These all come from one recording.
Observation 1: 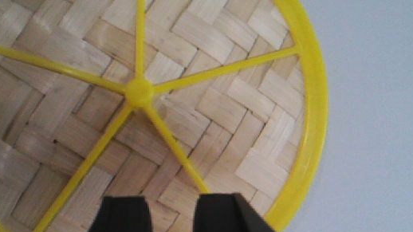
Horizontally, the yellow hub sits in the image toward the left.
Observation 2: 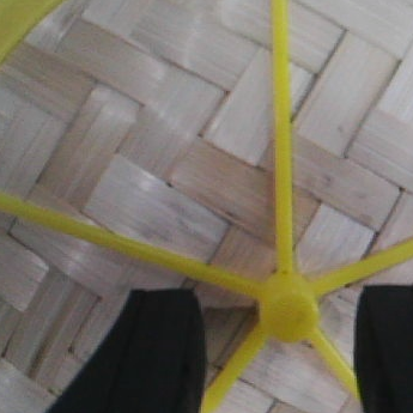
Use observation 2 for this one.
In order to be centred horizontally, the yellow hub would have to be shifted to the left.
